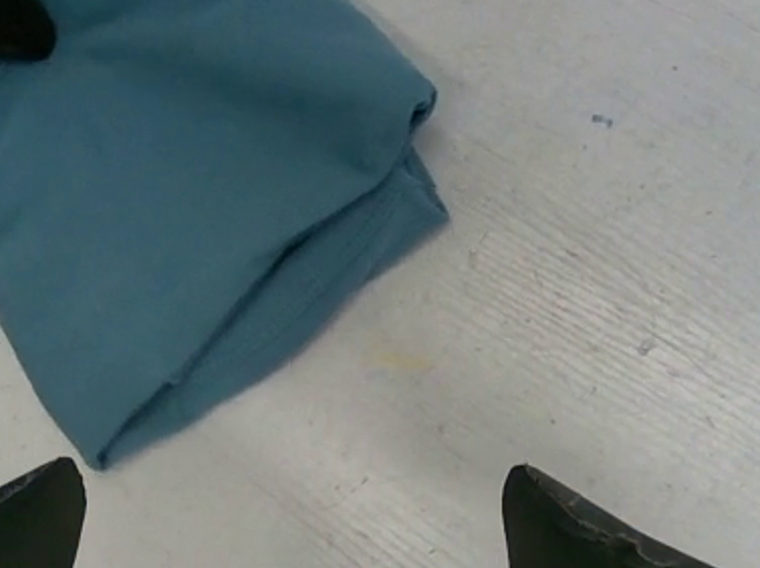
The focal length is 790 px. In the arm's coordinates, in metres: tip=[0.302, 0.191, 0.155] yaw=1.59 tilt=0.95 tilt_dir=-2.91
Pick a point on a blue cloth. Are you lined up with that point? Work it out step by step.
Blue cloth: at (164, 198)
Going straight down, the gripper lands at: (411, 455)
Error right in the image ≈ -0.093 m
Error up in the image ≈ 0.096 m
Image right, in the arm's axes = (cos(yaw), sin(yaw)) = (cos(1.59), sin(1.59)) = (-0.019, 1.000)
Image up, in the arm's axes = (-sin(yaw), cos(yaw)) = (-1.000, -0.019)
Move = error right × image right + error up × image up = -0.093 × (-0.019, 1.000) + 0.096 × (-1.000, -0.019) = (-0.094, -0.095) m
Target = tip + move = (0.302, 0.191) + (-0.094, -0.095) = (0.208, 0.096) m
Length of the move = √((-0.094)² + (-0.095)²) = 0.134 m
Lined up (within 0.02 m)? 0.134 ≥ 0.02, so no
